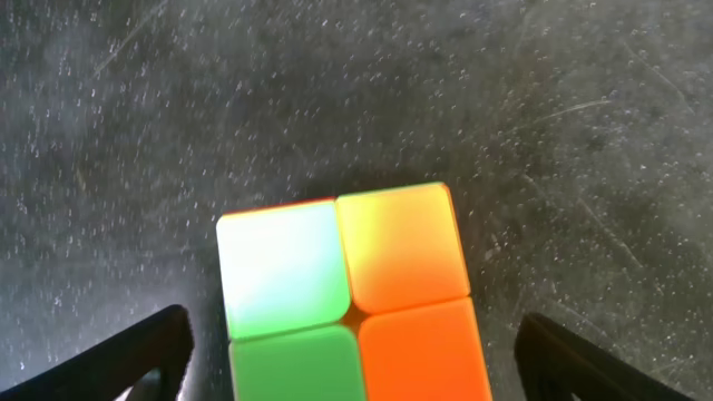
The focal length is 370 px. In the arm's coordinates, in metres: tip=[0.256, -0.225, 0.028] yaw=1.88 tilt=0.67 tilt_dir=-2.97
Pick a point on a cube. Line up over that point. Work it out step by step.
Cube: at (348, 283)
Going straight down, the gripper lands at: (355, 315)
Error right in the image ≈ -0.004 m
Error up in the image ≈ 0.010 m
Image right, in the arm's axes = (cos(yaw), sin(yaw)) = (cos(1.88), sin(1.88)) = (-0.304, 0.953)
Image up, in the arm's axes = (-sin(yaw), cos(yaw)) = (-0.953, -0.304)
Move = error right × image right + error up × image up = -0.004 × (-0.304, 0.953) + 0.010 × (-0.953, -0.304) = (-0.008, -0.007) m
New position = tip + move = (0.256, -0.225) + (-0.008, -0.007) = (0.248, -0.232) m
Length of the move = √((-0.008)² + (-0.007)²) = 0.011 m
Lined up already (within 0.02 m)? 0.011 < 0.02, so yes
